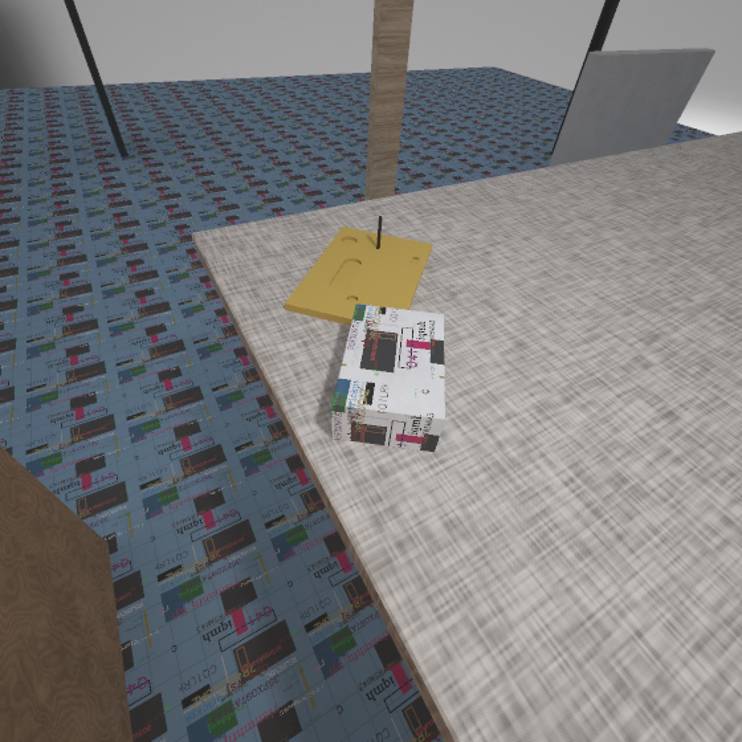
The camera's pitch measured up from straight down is 44°.
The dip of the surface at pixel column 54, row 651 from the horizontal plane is 90°.
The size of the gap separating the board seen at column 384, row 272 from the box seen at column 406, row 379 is 0.4 inches.
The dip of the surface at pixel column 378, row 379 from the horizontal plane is 0°.
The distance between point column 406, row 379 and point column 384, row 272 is 8.2 inches.
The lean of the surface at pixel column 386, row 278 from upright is 90°.
